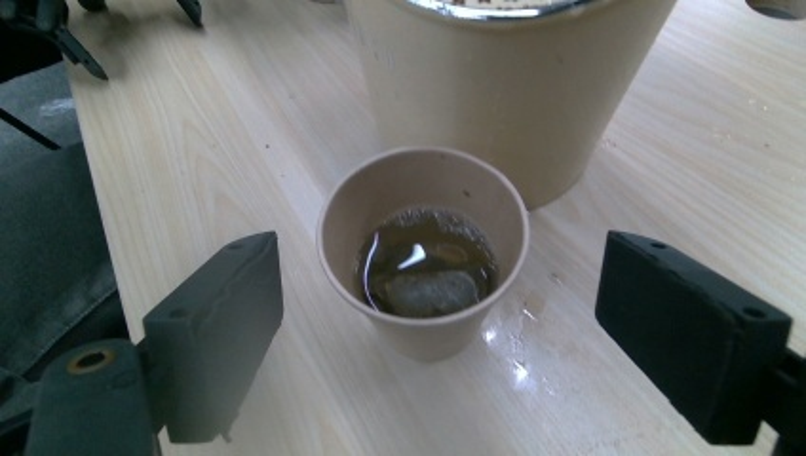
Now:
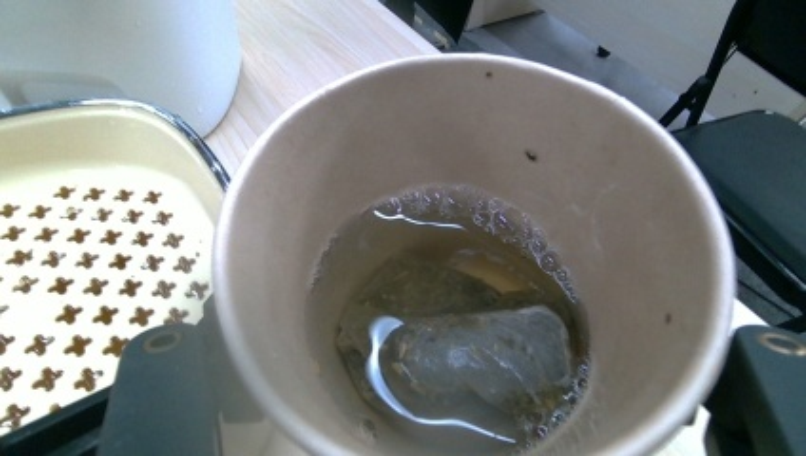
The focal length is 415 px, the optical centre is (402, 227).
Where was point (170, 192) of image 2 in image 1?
out of view
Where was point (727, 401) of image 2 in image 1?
on the gripper
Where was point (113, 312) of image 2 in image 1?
out of view
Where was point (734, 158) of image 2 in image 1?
out of view
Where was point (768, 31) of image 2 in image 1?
out of view
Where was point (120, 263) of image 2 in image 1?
out of view
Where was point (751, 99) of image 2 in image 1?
out of view
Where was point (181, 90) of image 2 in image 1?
out of view
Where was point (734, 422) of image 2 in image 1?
on the gripper
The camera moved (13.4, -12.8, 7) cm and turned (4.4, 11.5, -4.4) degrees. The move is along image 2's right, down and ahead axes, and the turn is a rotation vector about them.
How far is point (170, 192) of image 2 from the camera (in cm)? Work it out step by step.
Match in image 1: out of view, so can't triangulate
Depth by eye: about 16.8 cm
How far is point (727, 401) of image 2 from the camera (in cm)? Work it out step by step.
Match in image 1: it moves with the camera, so can't triangulate
Depth by eye: about 6.3 cm
